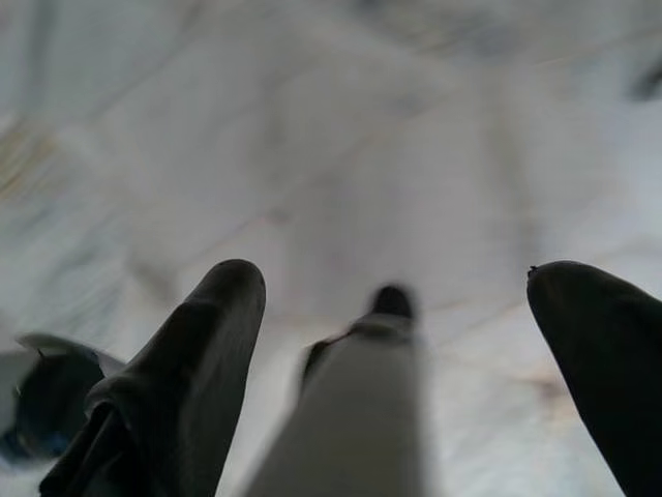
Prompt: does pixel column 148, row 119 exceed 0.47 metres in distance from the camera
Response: Yes

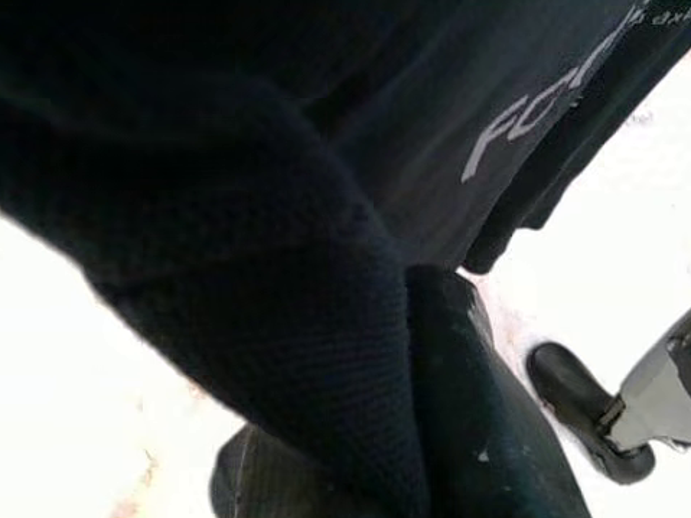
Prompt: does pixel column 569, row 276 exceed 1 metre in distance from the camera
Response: No

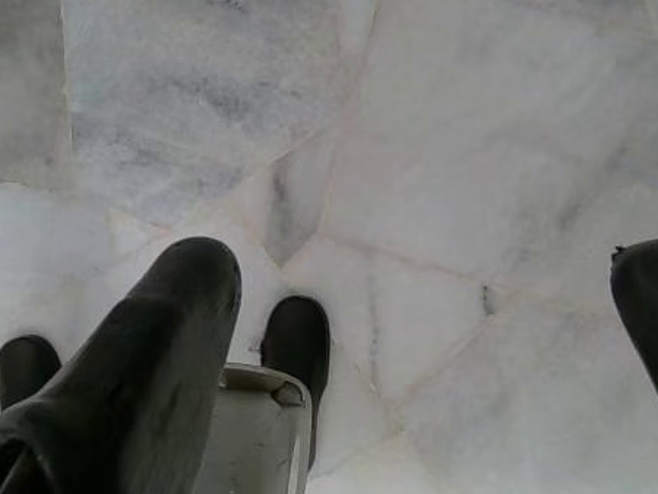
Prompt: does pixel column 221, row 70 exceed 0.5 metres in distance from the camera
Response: Yes

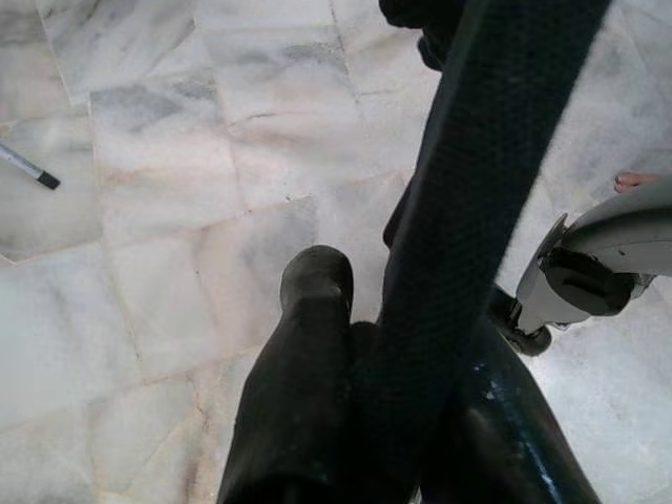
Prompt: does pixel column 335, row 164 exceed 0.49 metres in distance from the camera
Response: Yes

